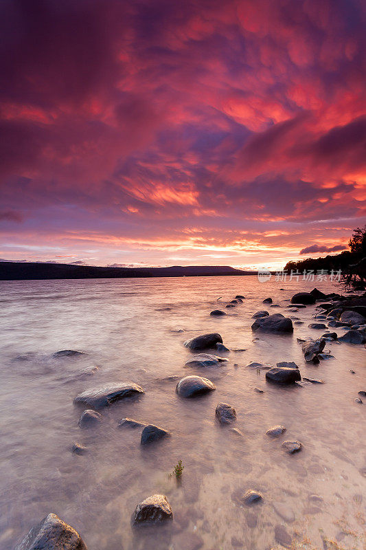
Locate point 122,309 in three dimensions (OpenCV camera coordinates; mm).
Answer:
(-4510, 2588, 17344)

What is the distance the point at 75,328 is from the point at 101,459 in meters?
9.23

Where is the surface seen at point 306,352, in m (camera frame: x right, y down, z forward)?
(3.31, 2.07, 6.23)

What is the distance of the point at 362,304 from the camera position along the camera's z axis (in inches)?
470

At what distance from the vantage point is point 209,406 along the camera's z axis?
3963 mm

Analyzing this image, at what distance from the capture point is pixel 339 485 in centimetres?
235

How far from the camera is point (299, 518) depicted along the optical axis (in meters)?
2.03

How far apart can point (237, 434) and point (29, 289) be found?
52671mm

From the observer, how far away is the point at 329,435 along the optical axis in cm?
313

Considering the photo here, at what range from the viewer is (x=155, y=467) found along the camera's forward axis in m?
2.65

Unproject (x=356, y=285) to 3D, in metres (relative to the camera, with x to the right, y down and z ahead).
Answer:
(21.90, 1.34, 29.30)

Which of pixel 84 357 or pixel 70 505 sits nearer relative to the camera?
pixel 70 505

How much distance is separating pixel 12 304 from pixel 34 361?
19.4 metres

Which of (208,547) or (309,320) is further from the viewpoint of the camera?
(309,320)

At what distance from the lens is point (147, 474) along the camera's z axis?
2559 mm

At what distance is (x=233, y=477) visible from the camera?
2.48 m

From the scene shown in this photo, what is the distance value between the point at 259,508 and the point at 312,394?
2.70 metres

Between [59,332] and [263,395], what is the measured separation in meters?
9.14

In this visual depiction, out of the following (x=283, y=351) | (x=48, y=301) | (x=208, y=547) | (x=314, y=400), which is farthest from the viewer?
(x=48, y=301)

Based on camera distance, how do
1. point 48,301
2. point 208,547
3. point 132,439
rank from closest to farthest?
point 208,547 → point 132,439 → point 48,301

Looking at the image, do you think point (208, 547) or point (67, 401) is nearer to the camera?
point (208, 547)

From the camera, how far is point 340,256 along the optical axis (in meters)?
71.6

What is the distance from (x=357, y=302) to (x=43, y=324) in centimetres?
1640
